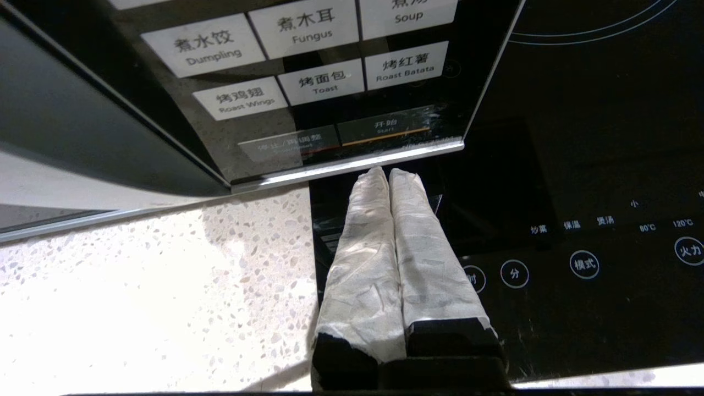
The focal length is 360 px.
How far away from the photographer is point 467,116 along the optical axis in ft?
0.440

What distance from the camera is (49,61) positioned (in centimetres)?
7.0

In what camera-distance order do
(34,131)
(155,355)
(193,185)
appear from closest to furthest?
(34,131), (193,185), (155,355)

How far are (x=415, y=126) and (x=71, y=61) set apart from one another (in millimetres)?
102

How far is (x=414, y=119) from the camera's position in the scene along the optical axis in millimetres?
128

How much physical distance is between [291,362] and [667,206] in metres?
0.188

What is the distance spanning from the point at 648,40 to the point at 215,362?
0.918ft

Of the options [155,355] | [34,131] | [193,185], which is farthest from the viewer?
[155,355]

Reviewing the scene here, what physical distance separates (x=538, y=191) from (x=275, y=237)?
0.130m

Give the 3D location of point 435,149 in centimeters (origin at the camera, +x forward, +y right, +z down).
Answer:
(15.2, 3.6, -2.2)

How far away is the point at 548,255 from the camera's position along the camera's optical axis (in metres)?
0.159

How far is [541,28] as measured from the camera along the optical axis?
198 mm

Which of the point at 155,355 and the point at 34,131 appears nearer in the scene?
the point at 34,131

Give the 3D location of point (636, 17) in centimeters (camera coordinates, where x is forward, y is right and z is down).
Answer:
(19.4, 15.6, -10.1)

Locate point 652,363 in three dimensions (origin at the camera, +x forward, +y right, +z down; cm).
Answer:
(14.3, 12.2, 6.6)

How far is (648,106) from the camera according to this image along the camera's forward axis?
0.180 meters

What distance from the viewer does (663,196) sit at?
0.537 ft

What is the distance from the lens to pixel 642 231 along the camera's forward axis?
0.159m

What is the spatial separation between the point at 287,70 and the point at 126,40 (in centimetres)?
3.5

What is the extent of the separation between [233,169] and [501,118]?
0.135 metres

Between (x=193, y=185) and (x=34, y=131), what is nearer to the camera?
(x=34, y=131)

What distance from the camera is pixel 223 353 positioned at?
16.7 centimetres
